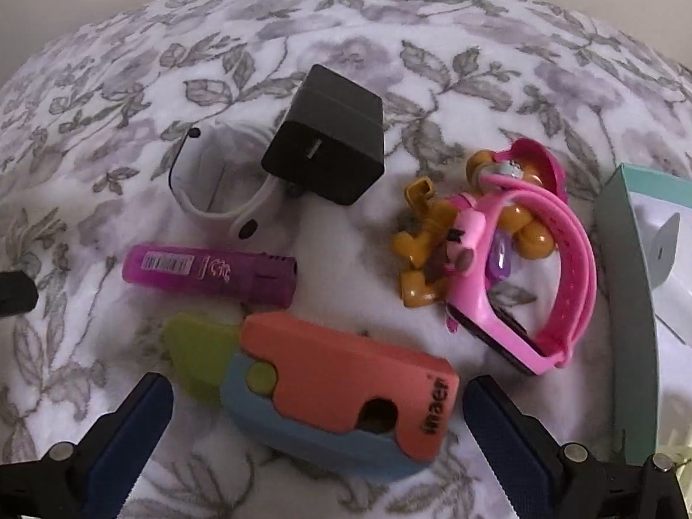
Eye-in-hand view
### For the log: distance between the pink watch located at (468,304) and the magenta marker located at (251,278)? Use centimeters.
~8 cm

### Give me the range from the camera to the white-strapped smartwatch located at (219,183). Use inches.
About 7 in from the camera.

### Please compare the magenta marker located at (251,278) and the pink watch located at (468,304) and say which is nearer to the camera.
Should be the pink watch.

